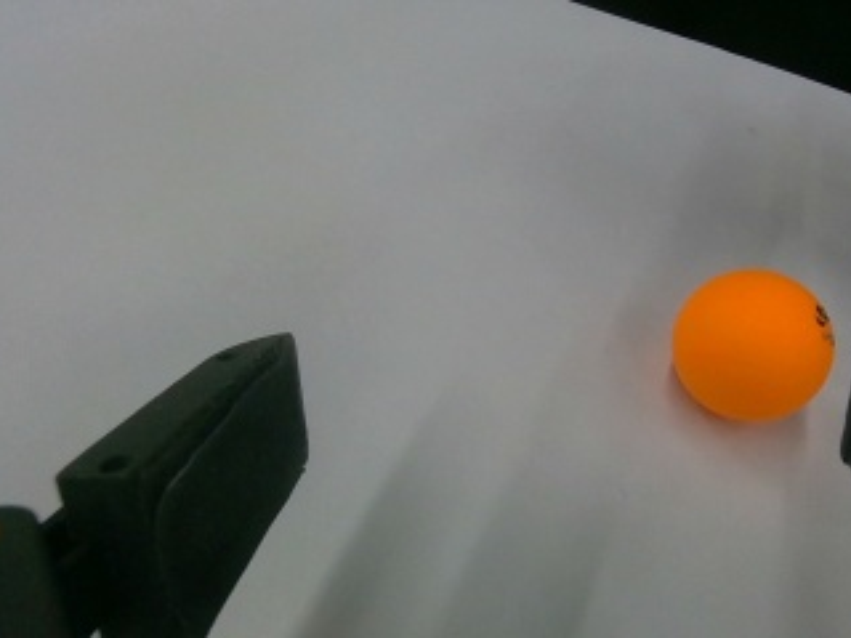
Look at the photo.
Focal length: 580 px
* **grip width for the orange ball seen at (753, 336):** 3.8 cm.
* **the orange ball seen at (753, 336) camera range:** 13.9 cm.
